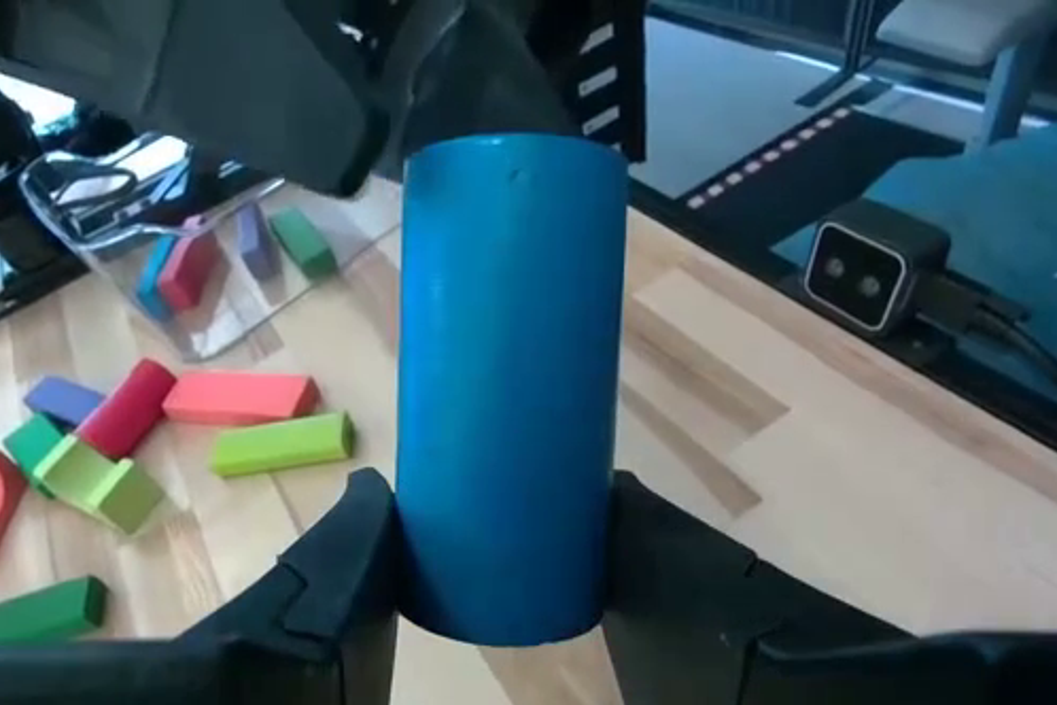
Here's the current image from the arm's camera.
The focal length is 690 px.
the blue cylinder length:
63 mm
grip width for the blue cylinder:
28 mm
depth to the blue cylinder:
82 mm
